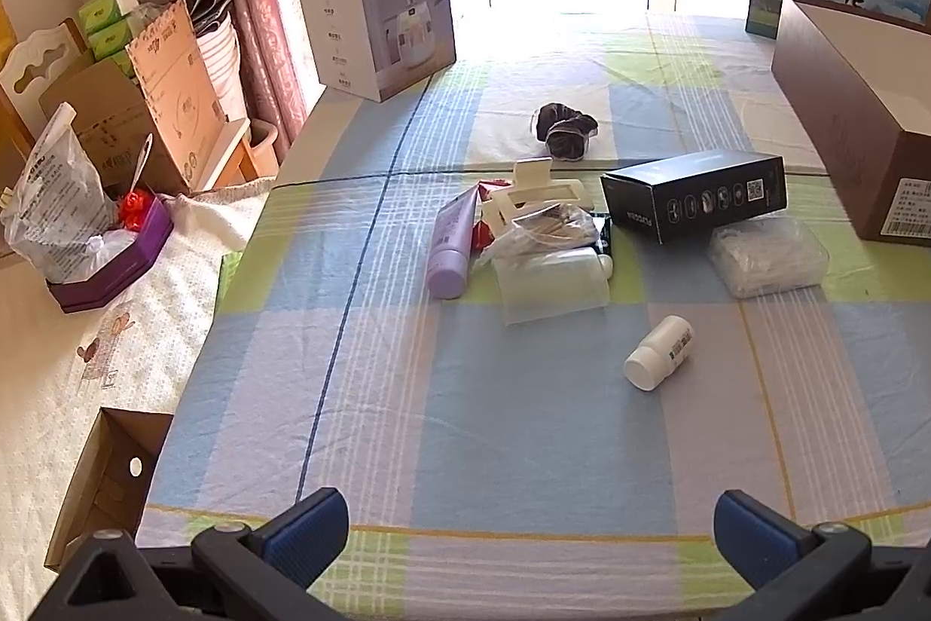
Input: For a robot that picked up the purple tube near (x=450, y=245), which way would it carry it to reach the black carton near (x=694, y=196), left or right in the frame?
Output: right
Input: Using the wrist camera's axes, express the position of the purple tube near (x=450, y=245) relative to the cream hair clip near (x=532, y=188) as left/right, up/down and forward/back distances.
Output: left by 5.8 centimeters, down by 4.7 centimeters and back by 1.8 centimeters
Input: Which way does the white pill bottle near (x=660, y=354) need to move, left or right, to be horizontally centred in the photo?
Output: left
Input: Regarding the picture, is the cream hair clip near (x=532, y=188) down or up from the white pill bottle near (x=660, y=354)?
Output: up
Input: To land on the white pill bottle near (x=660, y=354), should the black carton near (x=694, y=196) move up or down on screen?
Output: down
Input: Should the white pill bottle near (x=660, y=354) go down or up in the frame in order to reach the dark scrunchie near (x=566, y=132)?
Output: up
